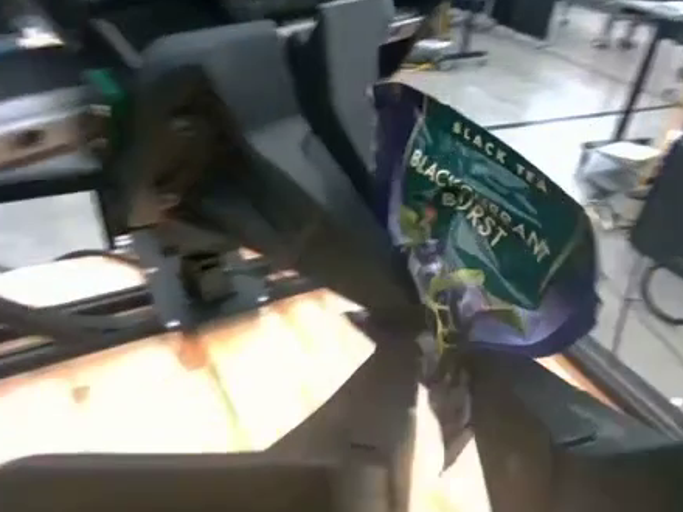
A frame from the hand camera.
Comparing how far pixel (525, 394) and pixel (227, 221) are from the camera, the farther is pixel (227, 221).
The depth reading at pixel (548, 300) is 3.6 inches.
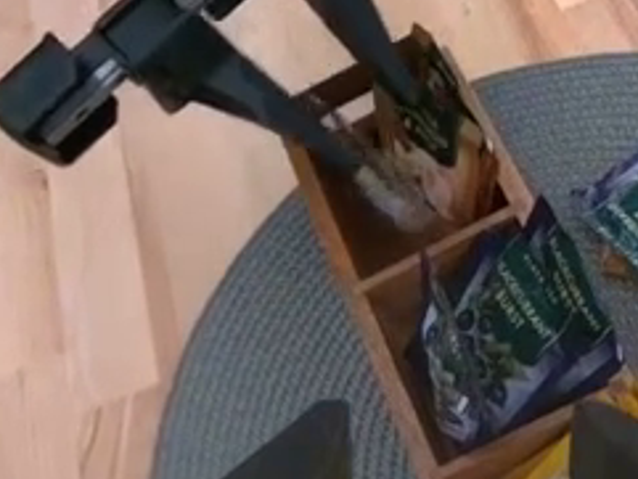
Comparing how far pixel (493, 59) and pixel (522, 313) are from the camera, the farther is pixel (493, 59).
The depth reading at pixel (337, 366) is 14.3 inches.
